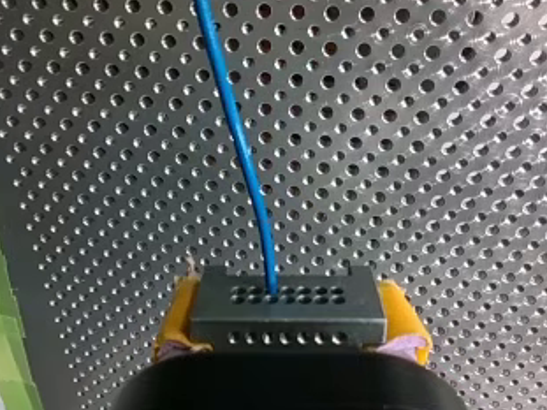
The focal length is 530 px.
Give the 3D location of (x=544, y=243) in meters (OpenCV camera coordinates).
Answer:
(0.191, 0.027, 0.371)

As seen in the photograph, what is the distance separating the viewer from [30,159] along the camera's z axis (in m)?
0.394

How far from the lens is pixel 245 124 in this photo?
0.355 meters

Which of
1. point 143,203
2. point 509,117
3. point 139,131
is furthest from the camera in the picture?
point 143,203

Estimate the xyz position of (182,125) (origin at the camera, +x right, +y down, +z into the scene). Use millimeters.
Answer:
(-62, -54, 363)

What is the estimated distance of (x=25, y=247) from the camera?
1.444 feet

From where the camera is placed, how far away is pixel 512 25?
0.302 meters

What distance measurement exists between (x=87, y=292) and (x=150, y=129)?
172 mm

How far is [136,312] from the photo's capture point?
1.515 ft

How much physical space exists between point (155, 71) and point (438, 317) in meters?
0.282

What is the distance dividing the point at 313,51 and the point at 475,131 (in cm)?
11.4

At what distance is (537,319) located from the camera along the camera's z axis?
40.6 centimetres

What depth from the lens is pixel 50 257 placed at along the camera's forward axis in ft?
1.460

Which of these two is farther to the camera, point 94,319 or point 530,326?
point 94,319

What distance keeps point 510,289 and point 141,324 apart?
30.7 centimetres

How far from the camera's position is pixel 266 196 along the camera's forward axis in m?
0.381

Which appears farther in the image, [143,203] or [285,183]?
[143,203]
